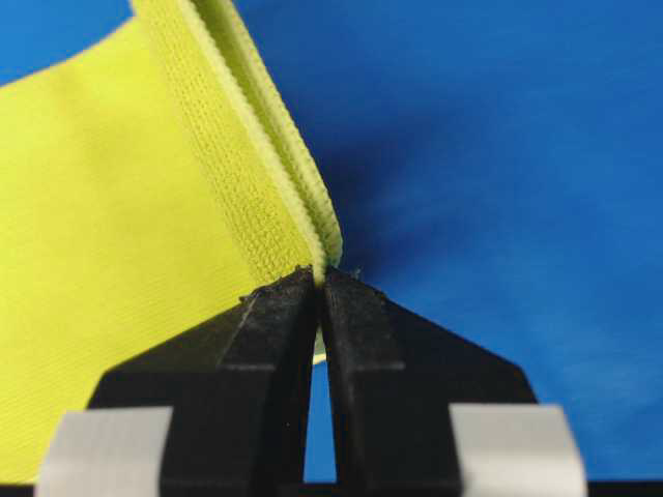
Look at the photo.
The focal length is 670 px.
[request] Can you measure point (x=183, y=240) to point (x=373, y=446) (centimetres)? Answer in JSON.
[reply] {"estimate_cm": 18.2}
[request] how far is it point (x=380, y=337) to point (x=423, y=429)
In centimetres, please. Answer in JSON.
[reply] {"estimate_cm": 2.6}
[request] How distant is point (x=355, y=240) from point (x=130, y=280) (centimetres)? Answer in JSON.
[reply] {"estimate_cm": 8.2}
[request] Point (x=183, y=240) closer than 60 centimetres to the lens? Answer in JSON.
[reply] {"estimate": true}
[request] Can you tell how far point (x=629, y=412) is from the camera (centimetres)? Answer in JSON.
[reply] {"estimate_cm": 23.8}
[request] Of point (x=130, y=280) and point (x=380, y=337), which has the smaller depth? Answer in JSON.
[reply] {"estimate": "point (x=380, y=337)"}
